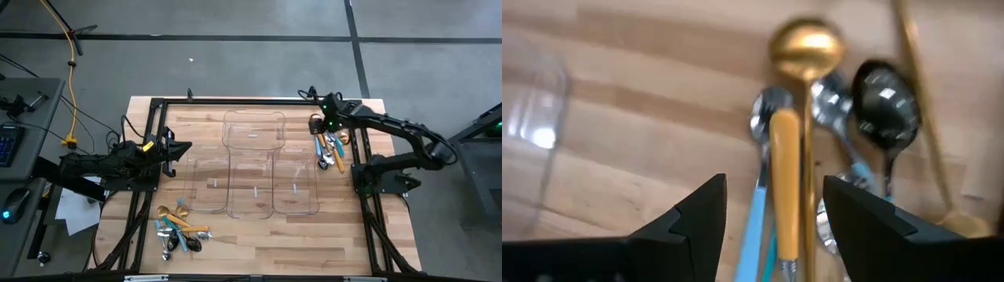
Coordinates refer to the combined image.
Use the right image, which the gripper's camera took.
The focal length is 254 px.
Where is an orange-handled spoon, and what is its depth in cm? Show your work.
Location: (782, 157)
Endpoints: (784, 108), (784, 260)
Span in the image = 260 − 108 = 152 px
Real span ≈ 10.2 cm
Distance = focal length × real span ÷ span in the image = 254 × 10.2 ÷ 152 = 17.0 cm
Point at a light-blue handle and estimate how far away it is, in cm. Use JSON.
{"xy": [754, 227], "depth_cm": 17.5}
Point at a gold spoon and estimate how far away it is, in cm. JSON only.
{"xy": [806, 47], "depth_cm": 16.9}
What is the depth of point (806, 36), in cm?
17.0
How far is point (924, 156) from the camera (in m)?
0.166
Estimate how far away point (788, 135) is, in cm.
16.6
